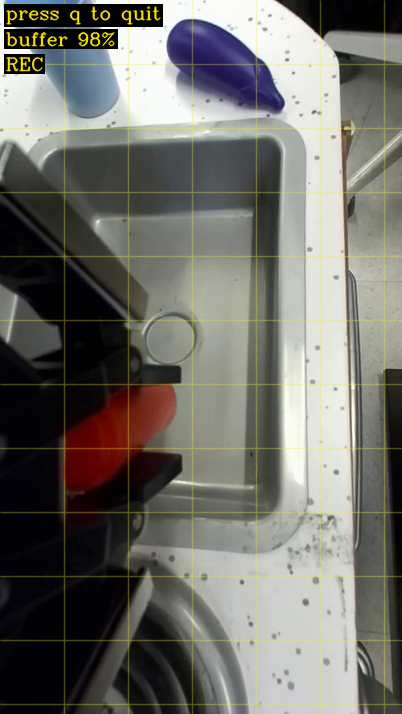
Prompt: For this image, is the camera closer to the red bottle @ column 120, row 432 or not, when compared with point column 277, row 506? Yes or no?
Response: yes

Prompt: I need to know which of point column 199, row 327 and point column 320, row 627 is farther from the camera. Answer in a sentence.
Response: Depth comparison of point column 199, row 327 and point column 320, row 627: the farther is point column 199, row 327.

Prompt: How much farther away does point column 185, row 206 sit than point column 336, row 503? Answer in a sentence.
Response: The front-to-back separation from point column 336, row 503 back to point column 185, row 206 is 13.4 cm.

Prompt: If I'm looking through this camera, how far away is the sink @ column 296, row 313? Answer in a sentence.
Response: From the lens, the sink @ column 296, row 313 is about 22.4 cm away.

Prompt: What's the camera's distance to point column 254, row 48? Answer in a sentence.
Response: Point column 254, row 48 has a depth from the camera of 28.8 cm.

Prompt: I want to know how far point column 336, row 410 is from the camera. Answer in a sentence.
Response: Relative to the camera, point column 336, row 410 sits at a depth of 20.8 cm.

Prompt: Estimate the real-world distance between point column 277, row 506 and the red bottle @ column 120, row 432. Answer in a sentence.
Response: The actual distance between point column 277, row 506 and the red bottle @ column 120, row 432 is close to 10.5 cm.

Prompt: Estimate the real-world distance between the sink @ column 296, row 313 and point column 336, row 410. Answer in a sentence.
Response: A string stretched from the sink @ column 296, row 313 to point column 336, row 410 would measure 5.6 cm.

